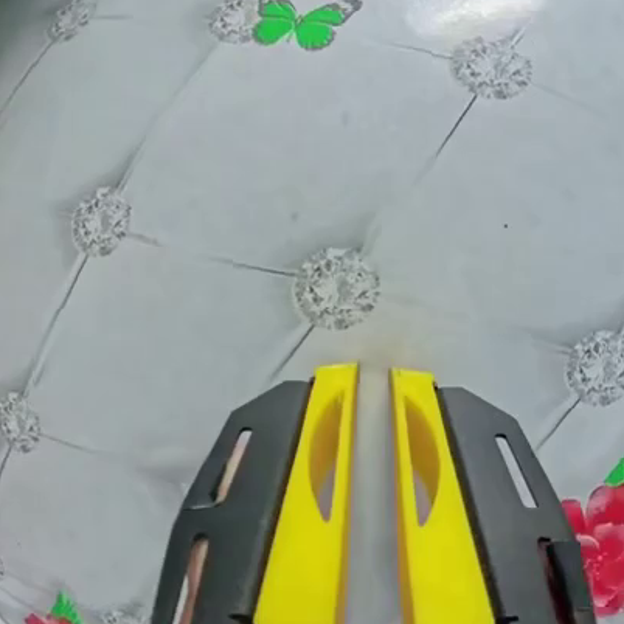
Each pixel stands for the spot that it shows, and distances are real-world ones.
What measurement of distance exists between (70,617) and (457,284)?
1.208 feet

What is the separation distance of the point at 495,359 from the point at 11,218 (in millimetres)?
317

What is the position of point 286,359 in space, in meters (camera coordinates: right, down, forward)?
(-0.014, 0.024, 0.227)

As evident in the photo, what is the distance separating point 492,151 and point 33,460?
34.4 centimetres

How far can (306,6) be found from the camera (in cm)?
22.7

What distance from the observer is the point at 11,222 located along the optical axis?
261mm

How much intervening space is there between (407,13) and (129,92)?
0.169m

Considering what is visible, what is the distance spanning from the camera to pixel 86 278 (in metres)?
0.249

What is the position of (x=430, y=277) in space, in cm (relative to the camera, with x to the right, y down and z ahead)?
(5.9, -1.8, 21.4)

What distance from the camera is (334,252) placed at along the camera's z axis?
0.731ft

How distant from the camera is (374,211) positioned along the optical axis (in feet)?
0.719

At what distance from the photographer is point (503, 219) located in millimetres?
207

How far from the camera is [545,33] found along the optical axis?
0.202 m

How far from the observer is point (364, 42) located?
221 mm

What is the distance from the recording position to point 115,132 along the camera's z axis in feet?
0.809

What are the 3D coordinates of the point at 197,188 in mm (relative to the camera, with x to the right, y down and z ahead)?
(-64, -68, 236)

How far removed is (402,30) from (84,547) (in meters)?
0.380

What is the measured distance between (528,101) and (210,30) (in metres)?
0.189
